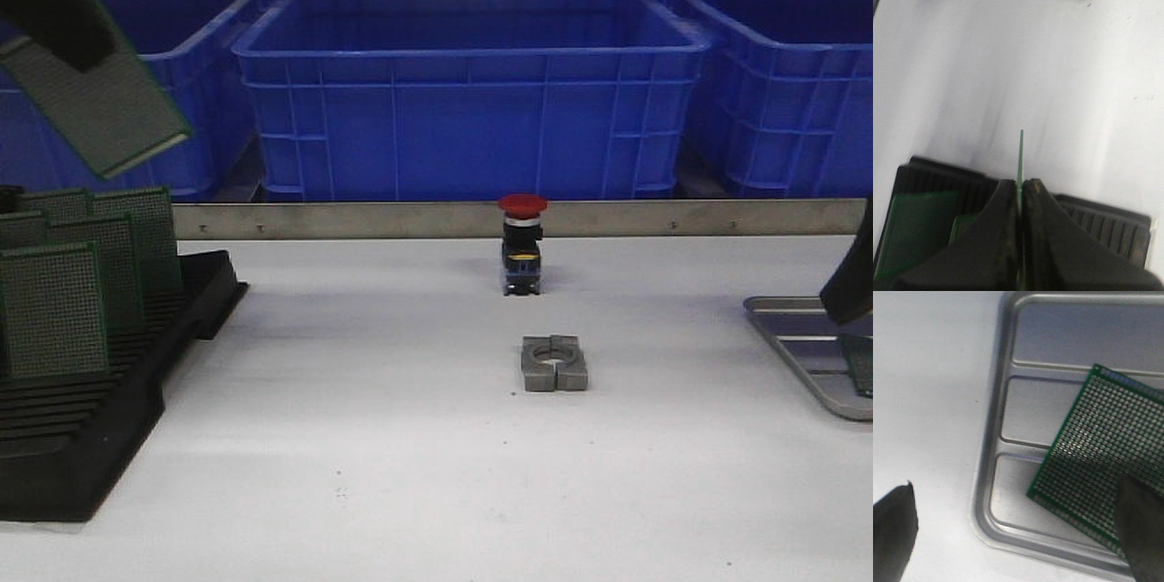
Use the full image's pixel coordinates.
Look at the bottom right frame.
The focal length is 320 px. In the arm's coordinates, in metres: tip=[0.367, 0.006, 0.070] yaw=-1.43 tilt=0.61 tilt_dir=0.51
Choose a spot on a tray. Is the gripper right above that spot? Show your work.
Tray: pixel (999, 405)
Going straight down, the gripper lands at: (1044, 498)
Error right in the image: about -0.024 m
Error up in the image: about 0.053 m
Image right, in the arm's axes = (cos(yaw), sin(yaw)) = (cos(-1.43), sin(-1.43)) = (0.140, -0.990)
Image up, in the arm's axes = (-sin(yaw), cos(yaw)) = (0.990, 0.140)
Move = error right * image right + error up * image up = -0.024 * (0.140, -0.990) + 0.053 * (0.990, 0.140) = (0.049, 0.031) m
Target = tip + move = (0.367, 0.006) + (0.049, 0.031) = (0.416, 0.037) m
Length of the move = sqrt(0.049^2 + 0.031^2) = 0.058 m
Lined up (within 0.02 m)? 0.058 >= 0.02, so no
